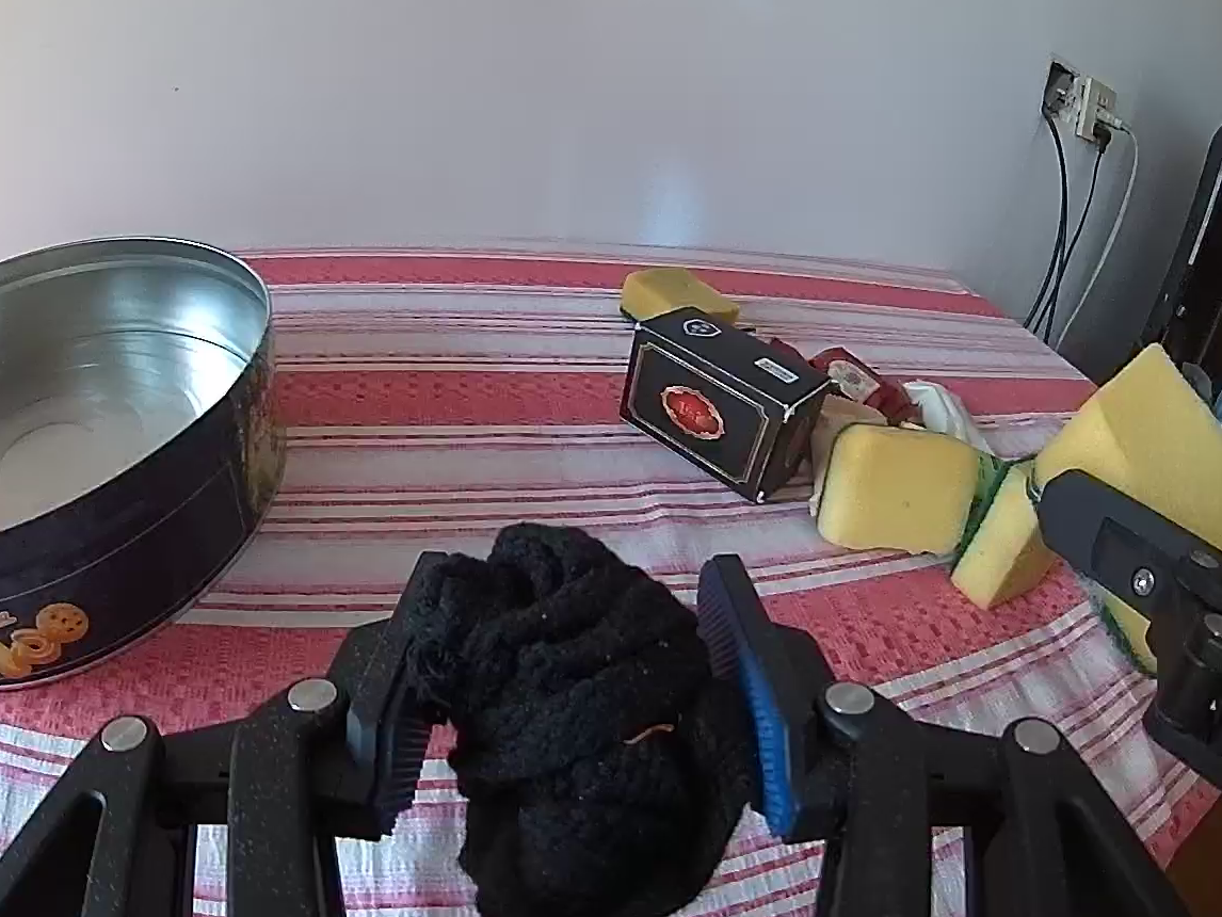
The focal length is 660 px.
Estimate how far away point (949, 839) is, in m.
0.155
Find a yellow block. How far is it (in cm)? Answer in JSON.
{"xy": [897, 486], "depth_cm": 25.8}
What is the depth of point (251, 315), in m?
0.291
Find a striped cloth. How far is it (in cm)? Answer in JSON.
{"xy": [452, 390], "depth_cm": 33.7}
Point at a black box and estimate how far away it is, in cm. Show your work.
Location: (719, 395)
Edges: (680, 452), (754, 337)
Apparent size = √((754 − 680)² + (452 − 337)²) = 137 px
True size ≈ 6.5 cm
Distance from the camera = focal length × true size ÷ apparent size = 660 × 6.5 ÷ 137 = 31.3 cm
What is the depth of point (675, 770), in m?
0.072
